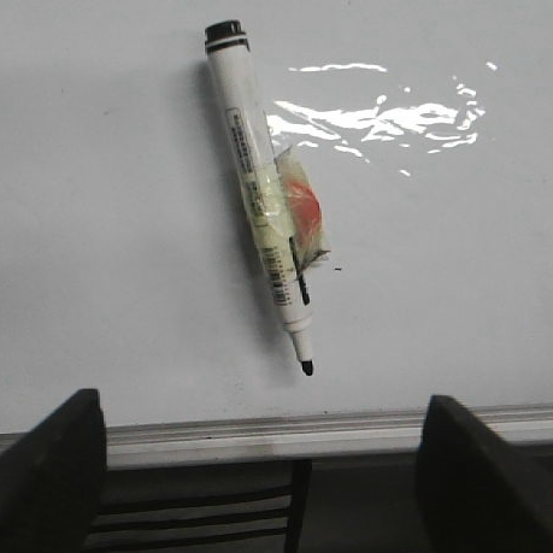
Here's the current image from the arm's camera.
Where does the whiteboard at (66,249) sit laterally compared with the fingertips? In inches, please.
3.1 inches left.
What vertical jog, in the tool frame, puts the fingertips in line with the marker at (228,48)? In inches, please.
2.7 inches up.
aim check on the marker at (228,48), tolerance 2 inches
No.
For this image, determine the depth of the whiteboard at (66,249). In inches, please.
Approximately 9.5 inches.
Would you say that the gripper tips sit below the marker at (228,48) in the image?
Yes.
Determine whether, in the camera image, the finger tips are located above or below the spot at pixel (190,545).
Above.
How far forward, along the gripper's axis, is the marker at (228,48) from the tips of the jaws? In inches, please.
Approximately 4.9 inches.
